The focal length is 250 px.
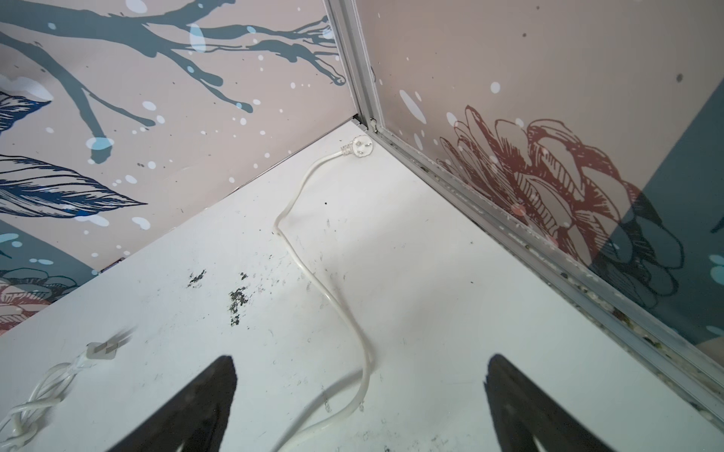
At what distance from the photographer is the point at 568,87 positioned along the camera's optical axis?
0.181 metres

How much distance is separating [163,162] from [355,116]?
1.157ft

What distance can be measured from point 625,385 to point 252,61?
0.543 metres

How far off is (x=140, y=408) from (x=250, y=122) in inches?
15.52

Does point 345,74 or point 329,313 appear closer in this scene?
point 329,313

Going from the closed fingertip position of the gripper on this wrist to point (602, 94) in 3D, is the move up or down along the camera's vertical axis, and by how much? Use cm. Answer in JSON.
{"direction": "up", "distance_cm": 12.9}

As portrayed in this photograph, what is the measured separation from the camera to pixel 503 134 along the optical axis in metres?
0.259

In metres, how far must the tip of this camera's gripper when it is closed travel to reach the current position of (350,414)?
0.157

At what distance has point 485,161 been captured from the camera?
1.009 ft

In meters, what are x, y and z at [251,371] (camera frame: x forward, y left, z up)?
(0.259, 0.111, -0.143)

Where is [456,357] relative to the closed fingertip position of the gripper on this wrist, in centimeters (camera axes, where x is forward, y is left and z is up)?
(12.2, -8.2, -5.8)

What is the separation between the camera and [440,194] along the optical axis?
33.2 cm

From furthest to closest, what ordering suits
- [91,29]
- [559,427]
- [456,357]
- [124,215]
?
1. [124,215]
2. [91,29]
3. [456,357]
4. [559,427]

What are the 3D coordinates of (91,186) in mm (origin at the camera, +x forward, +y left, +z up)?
(390, 416, 52)

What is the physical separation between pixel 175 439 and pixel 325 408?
18.6 cm

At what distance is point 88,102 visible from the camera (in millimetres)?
341

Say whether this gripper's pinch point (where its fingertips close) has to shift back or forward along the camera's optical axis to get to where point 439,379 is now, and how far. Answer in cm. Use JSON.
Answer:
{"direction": "forward", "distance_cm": 11.7}

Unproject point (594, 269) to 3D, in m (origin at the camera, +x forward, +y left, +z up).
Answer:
(0.259, -0.238, -0.046)

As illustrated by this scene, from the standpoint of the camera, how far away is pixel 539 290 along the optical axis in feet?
0.747

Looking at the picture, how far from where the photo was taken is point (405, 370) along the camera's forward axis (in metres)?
0.221

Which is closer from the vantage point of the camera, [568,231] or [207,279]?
[568,231]

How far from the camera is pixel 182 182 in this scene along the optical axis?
1.466 feet

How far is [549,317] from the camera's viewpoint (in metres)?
0.214

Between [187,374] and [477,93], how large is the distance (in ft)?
1.363

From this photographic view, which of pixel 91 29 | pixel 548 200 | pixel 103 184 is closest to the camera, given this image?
pixel 548 200

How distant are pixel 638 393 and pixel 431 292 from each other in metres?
0.151

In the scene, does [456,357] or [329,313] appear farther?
[329,313]
